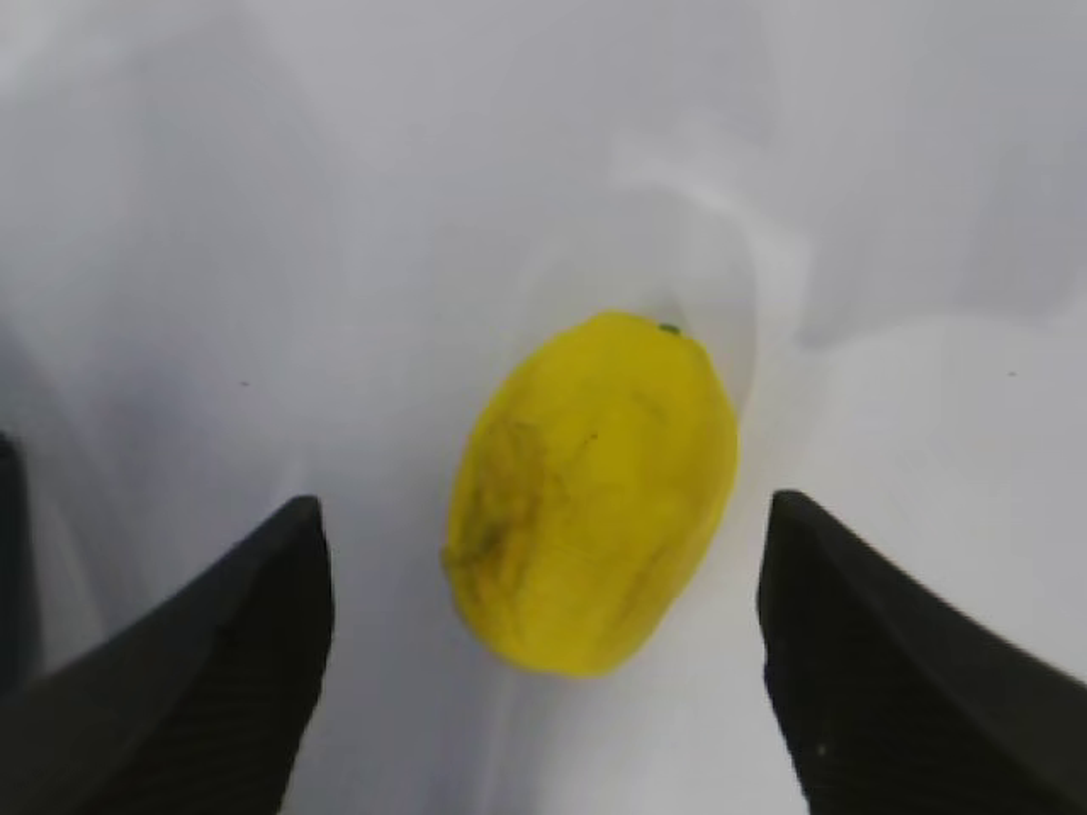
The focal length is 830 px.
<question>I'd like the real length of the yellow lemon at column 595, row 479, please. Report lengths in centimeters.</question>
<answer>Roughly 6.6 cm</answer>
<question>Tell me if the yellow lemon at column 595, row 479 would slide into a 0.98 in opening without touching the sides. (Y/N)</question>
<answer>N</answer>
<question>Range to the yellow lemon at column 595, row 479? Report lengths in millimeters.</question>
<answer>Roughly 136 mm</answer>
